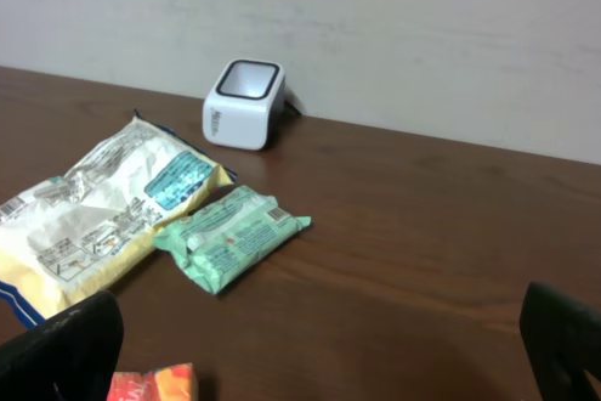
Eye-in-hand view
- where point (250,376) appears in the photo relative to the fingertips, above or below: below
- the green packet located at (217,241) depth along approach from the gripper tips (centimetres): 20
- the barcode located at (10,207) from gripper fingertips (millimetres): 305
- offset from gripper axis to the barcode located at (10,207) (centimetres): 23 left and 7 down
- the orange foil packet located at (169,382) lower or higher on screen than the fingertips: lower
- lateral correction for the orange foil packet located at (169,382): left
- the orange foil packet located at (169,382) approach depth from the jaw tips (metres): 0.08
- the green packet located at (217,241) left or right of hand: left
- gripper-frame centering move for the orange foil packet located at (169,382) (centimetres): 8 left and 12 down
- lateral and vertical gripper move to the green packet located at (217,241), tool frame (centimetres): 8 left and 11 down
